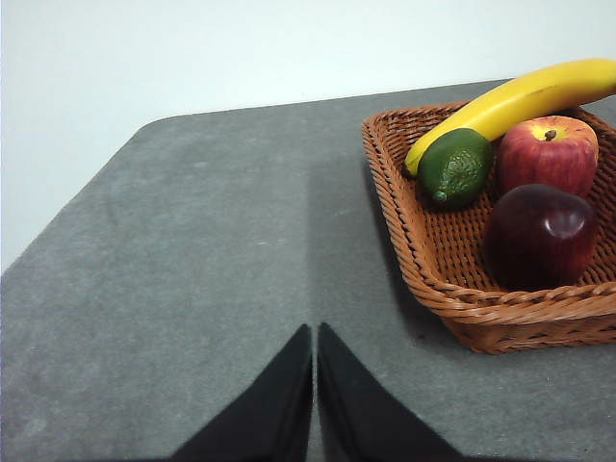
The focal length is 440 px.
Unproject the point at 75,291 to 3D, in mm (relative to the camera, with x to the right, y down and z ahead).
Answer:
(-189, 47, 346)

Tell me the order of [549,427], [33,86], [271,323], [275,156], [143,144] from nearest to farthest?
[549,427] → [271,323] → [275,156] → [143,144] → [33,86]

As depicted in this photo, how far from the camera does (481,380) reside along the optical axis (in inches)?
9.45

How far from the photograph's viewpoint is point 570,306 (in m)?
0.198

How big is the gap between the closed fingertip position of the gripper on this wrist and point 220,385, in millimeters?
155

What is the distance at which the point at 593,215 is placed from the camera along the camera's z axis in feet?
0.824

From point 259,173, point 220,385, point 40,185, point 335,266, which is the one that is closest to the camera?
point 220,385

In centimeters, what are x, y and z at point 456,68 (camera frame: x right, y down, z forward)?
(22.1, -25.5, 68.7)

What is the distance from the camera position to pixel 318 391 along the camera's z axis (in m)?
0.245

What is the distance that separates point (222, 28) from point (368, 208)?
16.16 inches

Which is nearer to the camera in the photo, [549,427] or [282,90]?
[549,427]

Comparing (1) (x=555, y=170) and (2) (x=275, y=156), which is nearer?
(1) (x=555, y=170)

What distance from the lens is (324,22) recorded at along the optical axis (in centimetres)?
64.4

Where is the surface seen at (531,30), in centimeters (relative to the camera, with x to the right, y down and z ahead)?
(32.4, -30.2, 65.8)

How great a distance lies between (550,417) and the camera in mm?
219

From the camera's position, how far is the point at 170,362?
274 millimetres

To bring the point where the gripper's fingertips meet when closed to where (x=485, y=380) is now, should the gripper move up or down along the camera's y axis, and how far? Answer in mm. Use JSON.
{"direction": "down", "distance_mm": 52}

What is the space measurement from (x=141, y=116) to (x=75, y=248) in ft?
1.229

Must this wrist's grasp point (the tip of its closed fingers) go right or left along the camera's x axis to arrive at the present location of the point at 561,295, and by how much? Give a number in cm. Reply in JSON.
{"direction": "right", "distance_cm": 11.1}

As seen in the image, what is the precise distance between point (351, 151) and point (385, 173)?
203 millimetres

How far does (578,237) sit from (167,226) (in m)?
0.334

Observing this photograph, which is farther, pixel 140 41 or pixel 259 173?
pixel 140 41

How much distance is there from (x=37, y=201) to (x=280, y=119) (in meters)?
0.473

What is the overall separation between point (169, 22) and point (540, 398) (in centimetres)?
65.6

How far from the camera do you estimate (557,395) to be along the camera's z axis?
0.750 feet

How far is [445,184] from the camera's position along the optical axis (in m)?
0.338

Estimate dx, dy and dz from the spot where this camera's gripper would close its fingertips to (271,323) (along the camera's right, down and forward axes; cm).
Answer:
(-3.0, 3.2, 17.0)
